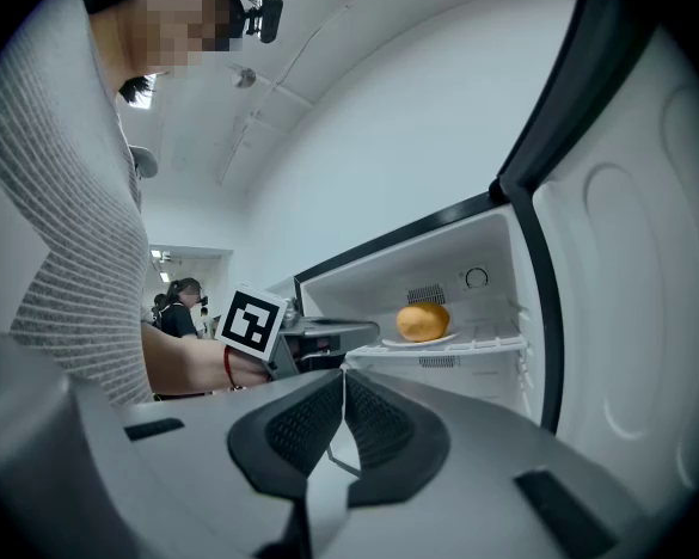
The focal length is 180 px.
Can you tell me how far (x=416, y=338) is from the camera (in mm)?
272

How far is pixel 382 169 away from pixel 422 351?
1034mm

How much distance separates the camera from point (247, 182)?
7.204 feet

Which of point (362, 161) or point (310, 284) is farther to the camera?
point (362, 161)

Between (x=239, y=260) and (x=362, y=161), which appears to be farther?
(x=239, y=260)

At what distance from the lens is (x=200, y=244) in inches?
72.97

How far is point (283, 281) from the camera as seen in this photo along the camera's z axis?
164.1cm

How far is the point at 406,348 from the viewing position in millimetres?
280

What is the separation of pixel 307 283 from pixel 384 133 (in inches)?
43.65

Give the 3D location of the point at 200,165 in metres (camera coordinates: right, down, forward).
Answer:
(-2.010, -1.579, 1.777)

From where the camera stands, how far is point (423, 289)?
1.360 feet

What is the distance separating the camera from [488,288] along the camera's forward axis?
320 millimetres

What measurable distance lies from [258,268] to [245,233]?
2.273 ft

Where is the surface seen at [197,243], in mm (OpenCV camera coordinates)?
(-1900, -472, 1833)

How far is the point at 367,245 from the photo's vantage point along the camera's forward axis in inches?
10.59

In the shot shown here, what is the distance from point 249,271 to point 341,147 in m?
1.898

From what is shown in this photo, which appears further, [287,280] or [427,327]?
[287,280]

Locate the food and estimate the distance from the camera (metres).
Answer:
[424,321], 0.261 metres
